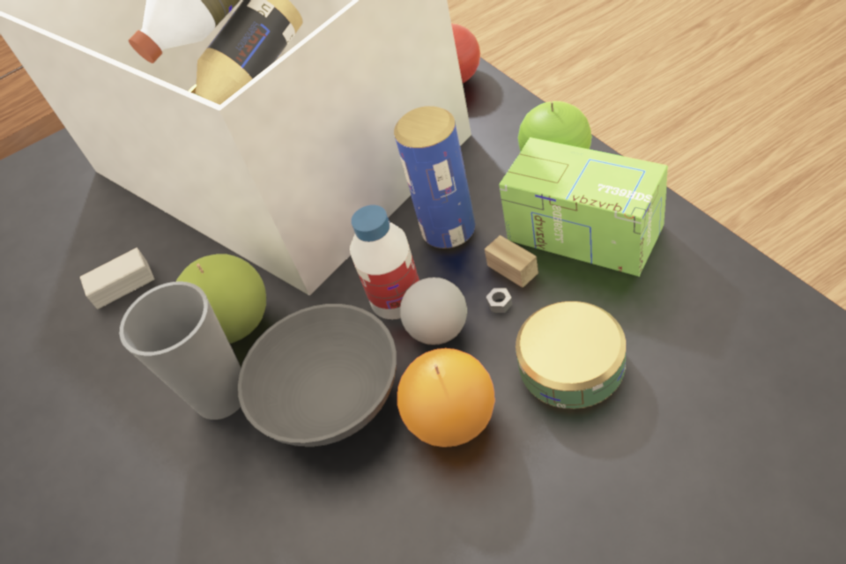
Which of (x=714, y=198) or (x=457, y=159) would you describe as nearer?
(x=457, y=159)

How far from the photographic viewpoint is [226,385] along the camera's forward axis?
0.62 m

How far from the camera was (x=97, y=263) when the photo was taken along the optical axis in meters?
0.81

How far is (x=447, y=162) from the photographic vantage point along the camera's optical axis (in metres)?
0.65

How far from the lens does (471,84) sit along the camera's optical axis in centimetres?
88.6

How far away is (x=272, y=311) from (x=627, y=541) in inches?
14.83

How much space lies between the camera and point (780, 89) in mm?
2088

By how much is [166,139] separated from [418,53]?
24.3cm

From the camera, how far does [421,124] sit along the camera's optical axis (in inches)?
25.14

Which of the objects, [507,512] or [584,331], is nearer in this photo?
[507,512]

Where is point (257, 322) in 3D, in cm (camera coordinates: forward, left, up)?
(68.2, 14.9, -3.6)

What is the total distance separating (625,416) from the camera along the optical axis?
579mm

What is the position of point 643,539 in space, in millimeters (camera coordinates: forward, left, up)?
(518, -151, -177)

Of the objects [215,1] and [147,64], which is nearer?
[215,1]

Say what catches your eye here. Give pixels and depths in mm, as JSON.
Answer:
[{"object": "block", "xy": [511, 261], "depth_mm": 670}, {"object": "ball", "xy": [434, 310], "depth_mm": 615}]

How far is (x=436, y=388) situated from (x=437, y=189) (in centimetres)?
19.5

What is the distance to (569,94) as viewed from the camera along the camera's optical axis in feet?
7.38

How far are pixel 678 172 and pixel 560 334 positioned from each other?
1.51 m
